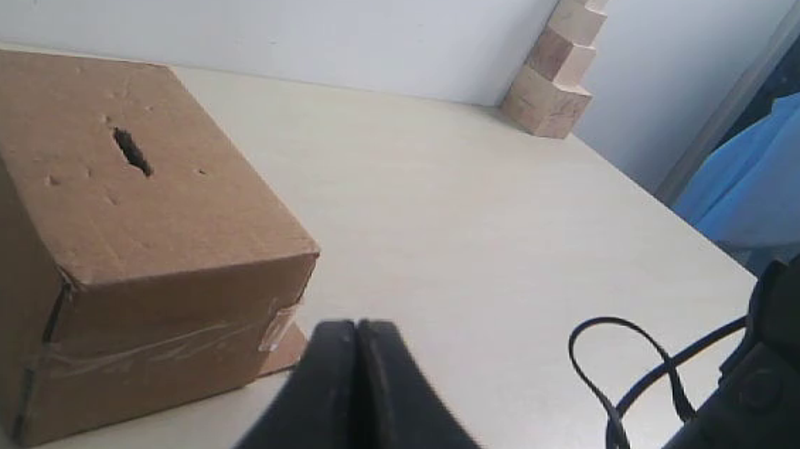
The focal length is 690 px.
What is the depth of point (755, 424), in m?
0.242
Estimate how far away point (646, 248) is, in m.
0.832
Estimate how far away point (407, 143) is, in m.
0.803
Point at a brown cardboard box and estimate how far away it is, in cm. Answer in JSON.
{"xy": [129, 266], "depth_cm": 29.2}
